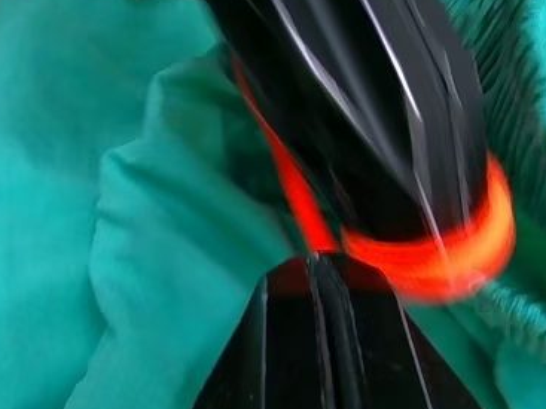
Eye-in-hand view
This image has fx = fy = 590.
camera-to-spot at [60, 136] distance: 15.7 centimeters
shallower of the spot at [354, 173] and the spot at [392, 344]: The spot at [392, 344]
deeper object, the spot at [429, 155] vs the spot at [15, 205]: The spot at [15, 205]
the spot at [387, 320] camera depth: 7.2 centimeters
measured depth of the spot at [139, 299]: 12.4 centimeters
